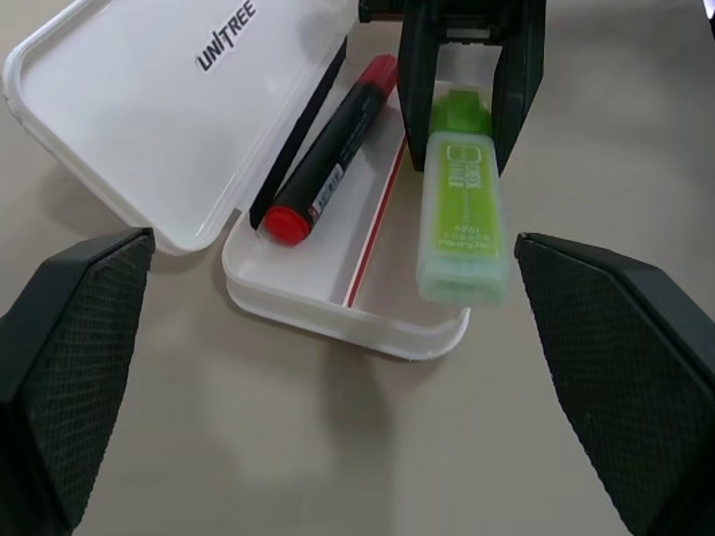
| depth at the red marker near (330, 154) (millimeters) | 221 |
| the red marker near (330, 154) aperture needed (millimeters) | 17 |
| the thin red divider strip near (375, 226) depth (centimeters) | 21 |
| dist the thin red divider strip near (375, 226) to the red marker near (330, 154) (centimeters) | 4 |
